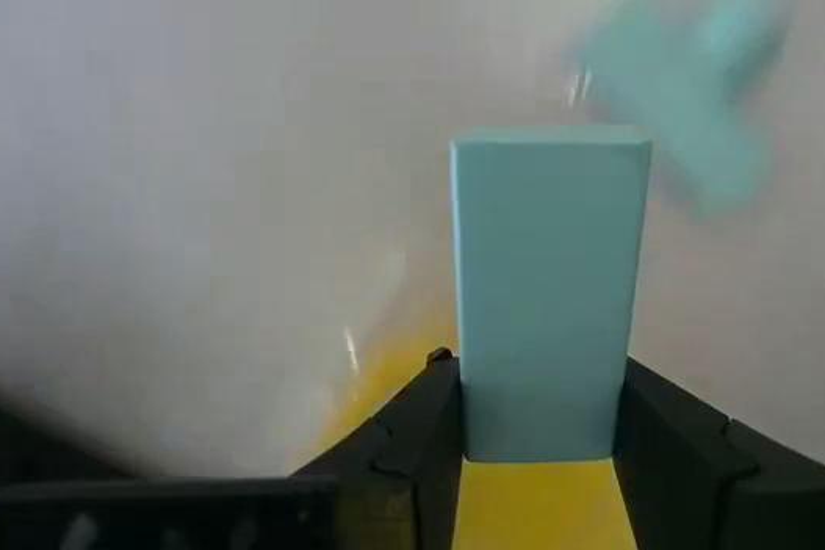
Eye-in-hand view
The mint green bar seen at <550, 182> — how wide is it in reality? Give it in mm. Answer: 28mm
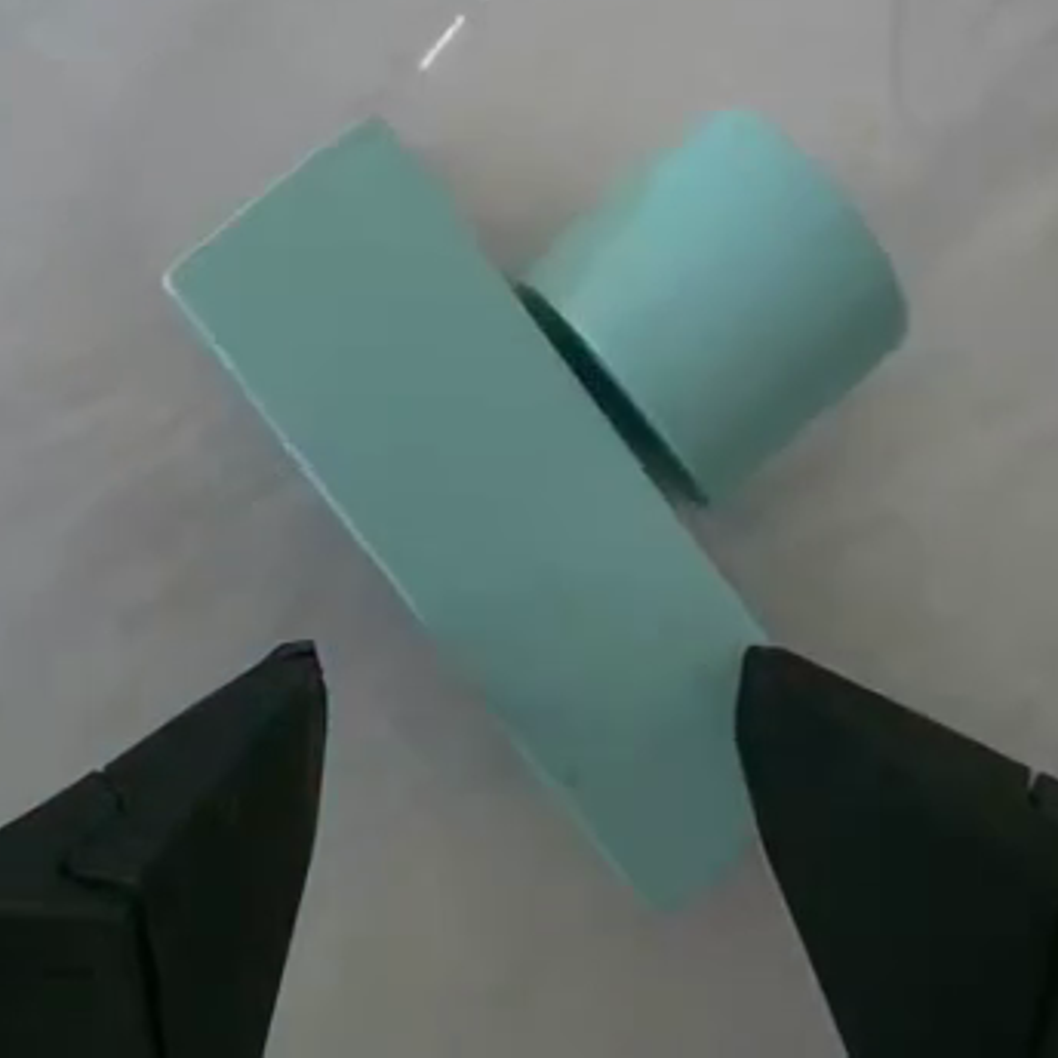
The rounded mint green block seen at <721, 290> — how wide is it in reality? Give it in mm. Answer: 31mm
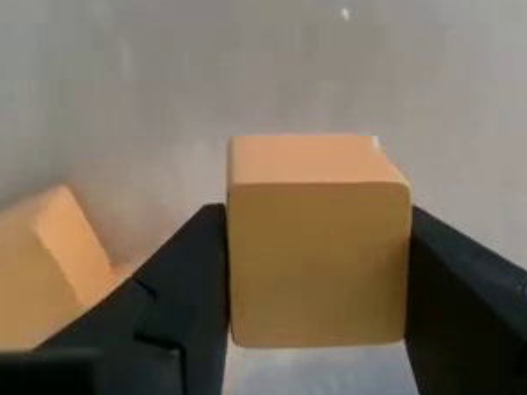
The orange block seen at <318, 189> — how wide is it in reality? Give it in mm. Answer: 27mm
